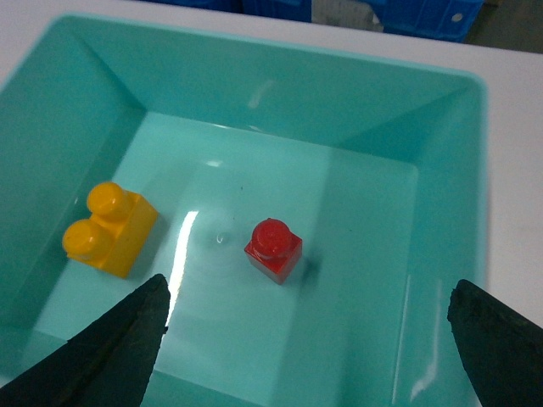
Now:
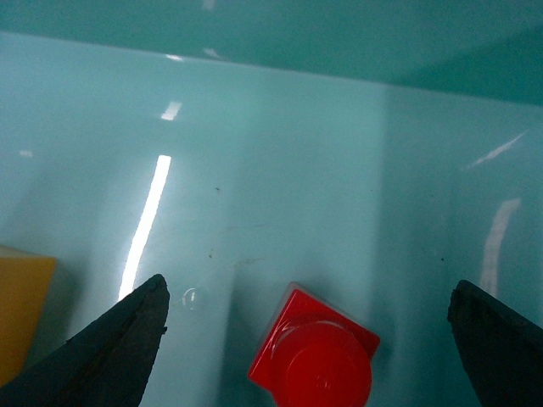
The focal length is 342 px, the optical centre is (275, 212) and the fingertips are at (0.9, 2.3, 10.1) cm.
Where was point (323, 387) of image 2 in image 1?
[270, 235]
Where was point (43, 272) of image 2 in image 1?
[154, 216]
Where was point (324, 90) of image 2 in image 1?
[303, 148]
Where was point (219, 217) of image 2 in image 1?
[240, 201]
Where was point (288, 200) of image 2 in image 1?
[276, 197]
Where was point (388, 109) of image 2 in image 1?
[332, 159]
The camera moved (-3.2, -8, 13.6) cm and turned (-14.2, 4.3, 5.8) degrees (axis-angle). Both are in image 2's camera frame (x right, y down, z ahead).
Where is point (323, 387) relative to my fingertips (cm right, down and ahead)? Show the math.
Match in image 1: (270, 235)
Lens distortion: small
Corrected for the turn = (270, 235) rotated by (14.2, -4.3, -5.8) degrees = (242, 151)
Disparity in y = 151 - 387 = -236 px
Pixels from centre = 151 - 212 = -61 px
Depth = (focal length * move down - pixels from centre * move ahead) / disparity = (342 * (-8) - (-61) * 13.6) / (-236) = (-2736 - (-829.6)) / (-236) = -1906.4 / (-236) = 8.1 cm
Right of the camera = (x - centre x) * depth / focal length = (323 - 275) * 8.1 / 342 = 1.1 cm
Down from the camera = (y - centre y) * depth / focal length = (387 - 212) * 8.1 / 342 = 4.1 cm
From the fingertips = (right, down, depth) - fingertips = (1.1, 4.1, 8.1) - (0.9, 2.3, 10.1) = (0.2, 1.8, -2.0) cm
If I closed now, would that point be between the fingertips? maybe
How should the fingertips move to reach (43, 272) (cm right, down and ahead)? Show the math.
Match in image 1: (154, 216)
Lens distortion: small
Corrected for the turn = (154, 216) rotated by (14.2, -4.3, -5.8) degrees = (117, 143)
Disparity in y = 143 - 272 = -129 px
Pixels from centre = 143 - 212 = -69 px
Depth = (focal length * move down - pixels from centre * move ahead) / disparity = (342 * (-8) - (-69) * 13.6) / (-129) = (-2736 - (-938.4)) / (-129) = -1797.6 / (-129) = 13.9 cm
Right of the camera = (x - centre x) * depth / focal length = (43 - 275) * 13.9 / 342 = -9.4 cm
Down from the camera = (y - centre y) * depth / focal length = (272 - 212) * 13.9 / 342 = 2.4 cm
From the fingertips = (right, down, depth) - fingertips = (-9.4, 2.4, 13.9) - (0.9, 2.3, 10.1) = (-10.3, 0.1, 3.8) cm
If I closed now, would that point be between the fingertips? no
